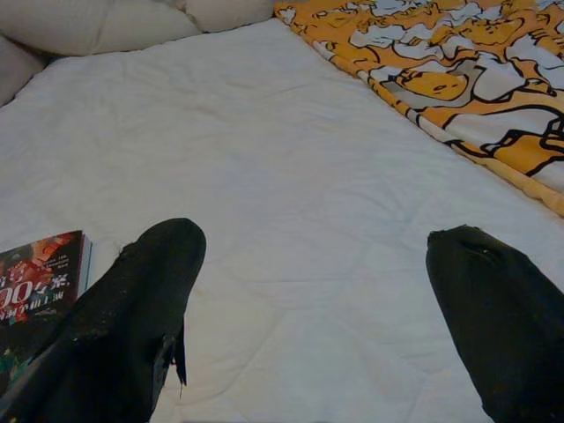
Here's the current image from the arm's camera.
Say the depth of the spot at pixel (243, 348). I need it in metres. From where the picture was taken, the spot at pixel (243, 348) is about 0.300 metres away.
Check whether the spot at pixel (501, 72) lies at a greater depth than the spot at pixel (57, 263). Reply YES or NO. YES
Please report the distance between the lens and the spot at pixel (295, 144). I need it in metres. Relative to the camera, the spot at pixel (295, 144) sits at a depth of 0.531 metres.
